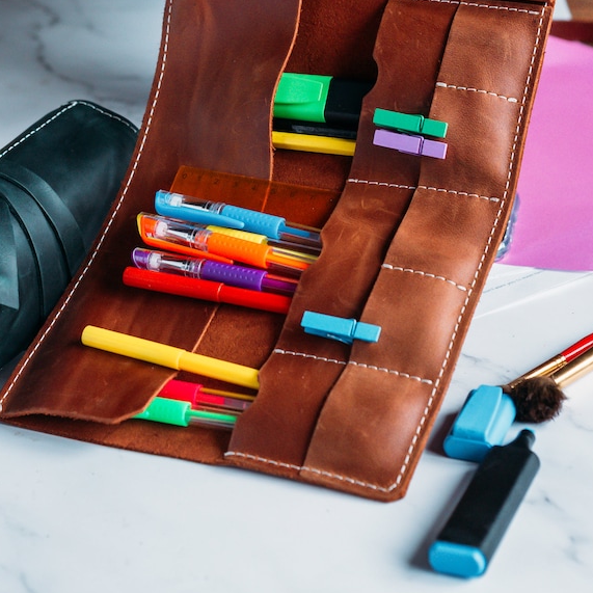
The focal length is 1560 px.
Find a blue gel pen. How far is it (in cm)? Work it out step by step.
Pixel: (233, 218)
Endpoints: (154, 199), (320, 239)
Size in the image = sqrt((320 - 154)^2 + (239 - 199)^2) = 171 px
True size ≈ 9.0 cm
Distance = focal length * true size / size in the image = 1560 * 9.0 / 171 = 82.1 cm
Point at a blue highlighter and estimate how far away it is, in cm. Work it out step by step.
Pixel: (485, 509)
Endpoints: (446, 573), (532, 432)
Size in the image = sqrt((532 - 446)^2 + (573 - 432)^2) = 165 px
True size ≈ 7.4 cm
Distance = focal length * true size / size in the image = 1560 * 7.4 / 165 = 70.0 cm
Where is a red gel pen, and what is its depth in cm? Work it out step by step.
Pixel: (205, 289)
Endpoints: (122, 276), (290, 305)
Size in the image = sqrt((290 - 122)^2 + (305 - 276)^2) = 170 px
True size ≈ 8.8 cm
Distance = focal length * true size / size in the image = 1560 * 8.8 / 170 = 80.8 cm
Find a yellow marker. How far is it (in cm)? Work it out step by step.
Pixel: (169, 357)
Endpoints: (82, 332), (259, 380)
Size in the image = sqrt((259 - 82)^2 + (380 - 332)^2) = 183 px
True size ≈ 9.1 cm
Distance = focal length * true size / size in the image = 1560 * 9.1 / 183 = 77.6 cm
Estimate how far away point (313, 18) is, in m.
0.889
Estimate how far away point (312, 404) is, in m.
0.741
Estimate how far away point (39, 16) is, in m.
1.237
